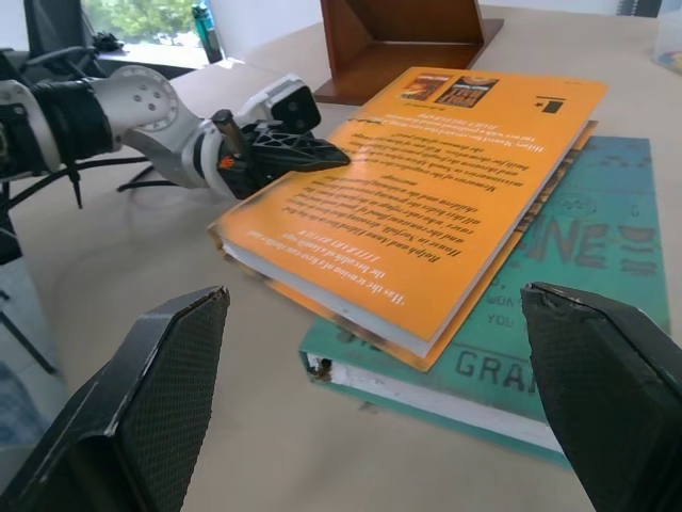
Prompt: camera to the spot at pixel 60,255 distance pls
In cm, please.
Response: It's roughly 37 centimeters from the lens.

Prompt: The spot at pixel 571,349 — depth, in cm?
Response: About 8 centimeters from the camera.

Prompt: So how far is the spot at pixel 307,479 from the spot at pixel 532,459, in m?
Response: About 0.10 meters, straight-line.

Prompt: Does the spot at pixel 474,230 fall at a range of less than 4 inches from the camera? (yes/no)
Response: no

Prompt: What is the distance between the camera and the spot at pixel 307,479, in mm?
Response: 191 millimeters or so.

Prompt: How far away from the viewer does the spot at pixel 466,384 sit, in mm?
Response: It's about 183 millimeters away.

